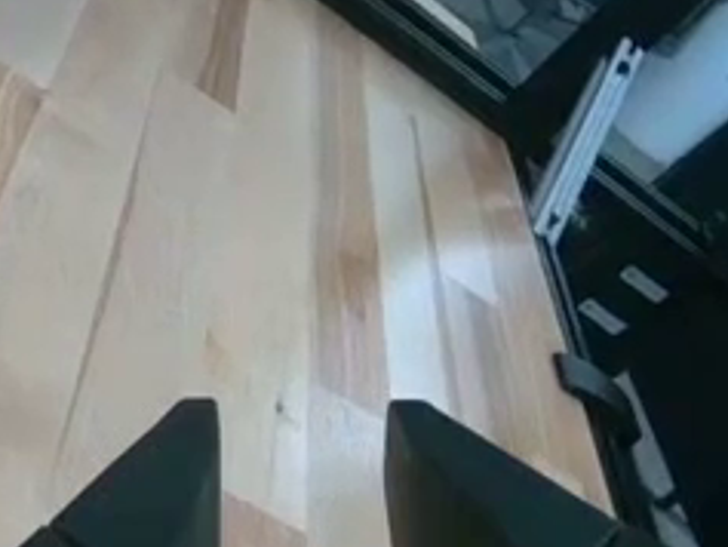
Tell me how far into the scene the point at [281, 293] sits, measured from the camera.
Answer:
412 millimeters.
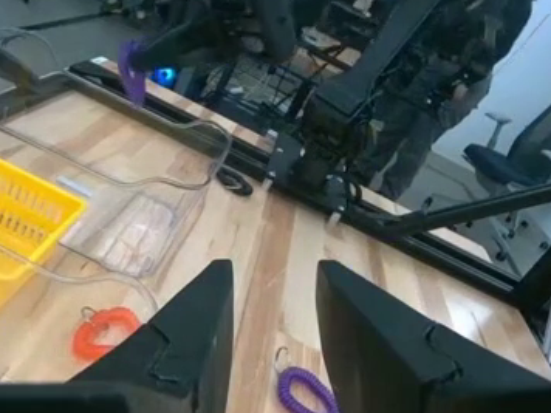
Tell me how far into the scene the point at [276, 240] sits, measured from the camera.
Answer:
601 millimeters.
